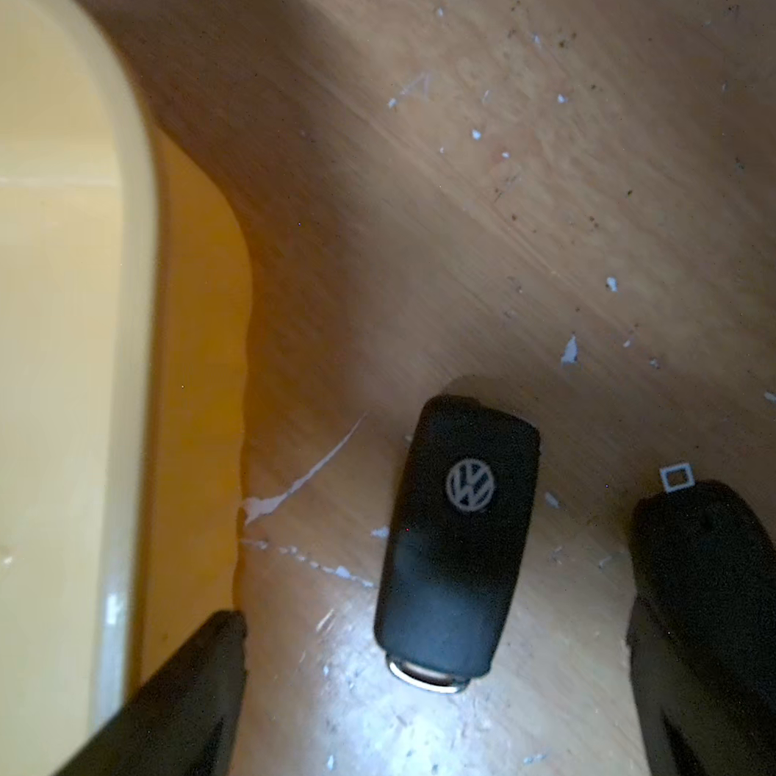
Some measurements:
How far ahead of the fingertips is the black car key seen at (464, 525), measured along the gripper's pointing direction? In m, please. 0.03 meters
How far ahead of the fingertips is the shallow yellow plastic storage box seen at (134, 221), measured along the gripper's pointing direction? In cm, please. 2 centimeters
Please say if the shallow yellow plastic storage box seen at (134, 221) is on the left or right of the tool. Left
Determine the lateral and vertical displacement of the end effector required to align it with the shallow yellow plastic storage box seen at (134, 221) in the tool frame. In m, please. Left 0.05 meters, up 0.07 meters
